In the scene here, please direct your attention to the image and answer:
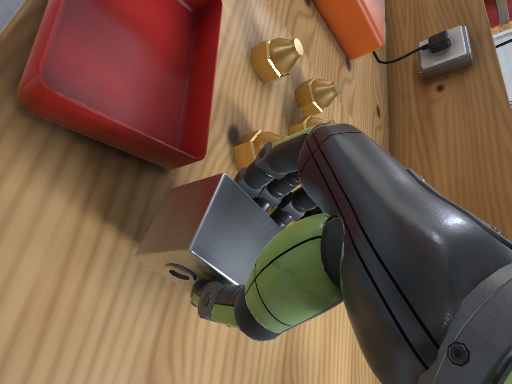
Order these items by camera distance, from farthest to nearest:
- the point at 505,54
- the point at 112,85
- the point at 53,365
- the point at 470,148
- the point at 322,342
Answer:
the point at 505,54 → the point at 470,148 → the point at 322,342 → the point at 112,85 → the point at 53,365

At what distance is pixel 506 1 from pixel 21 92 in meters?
1.251

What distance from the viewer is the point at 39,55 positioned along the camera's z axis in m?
0.164

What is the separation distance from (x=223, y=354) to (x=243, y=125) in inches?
8.25

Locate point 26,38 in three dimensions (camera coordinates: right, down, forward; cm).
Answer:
(-13.2, -8.8, 19.0)

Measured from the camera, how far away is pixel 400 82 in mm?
793

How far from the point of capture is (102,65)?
8.72 inches

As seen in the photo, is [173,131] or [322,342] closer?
[173,131]

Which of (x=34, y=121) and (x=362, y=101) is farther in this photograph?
(x=362, y=101)

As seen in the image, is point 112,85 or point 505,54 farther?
point 505,54

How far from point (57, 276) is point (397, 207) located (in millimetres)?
178

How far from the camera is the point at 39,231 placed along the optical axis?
6.98 inches

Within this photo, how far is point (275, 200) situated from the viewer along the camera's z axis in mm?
210

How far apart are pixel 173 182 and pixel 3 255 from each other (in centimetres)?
11.5

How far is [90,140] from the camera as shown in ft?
0.682

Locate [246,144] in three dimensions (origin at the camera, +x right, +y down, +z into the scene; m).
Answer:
(-0.009, -0.044, 0.302)

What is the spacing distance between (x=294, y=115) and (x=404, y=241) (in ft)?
1.181

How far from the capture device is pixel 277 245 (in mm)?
107

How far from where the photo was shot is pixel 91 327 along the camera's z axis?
18.9cm

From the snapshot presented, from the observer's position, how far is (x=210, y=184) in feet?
0.586

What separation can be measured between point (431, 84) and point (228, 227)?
74.0 centimetres

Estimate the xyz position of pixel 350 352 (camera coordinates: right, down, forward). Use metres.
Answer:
(0.121, 0.206, 0.422)

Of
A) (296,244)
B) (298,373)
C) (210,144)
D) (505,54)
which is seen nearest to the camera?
(296,244)
